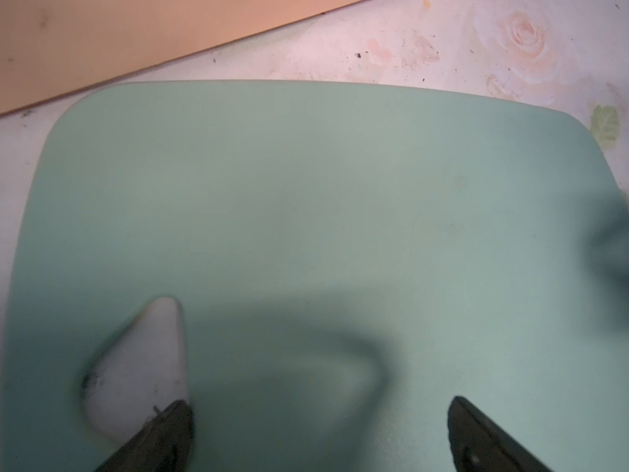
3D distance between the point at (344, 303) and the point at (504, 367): 9 cm
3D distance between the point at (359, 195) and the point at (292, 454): 11 cm
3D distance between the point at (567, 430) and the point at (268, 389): 16 cm
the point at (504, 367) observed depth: 13 cm
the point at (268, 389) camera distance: 10 cm
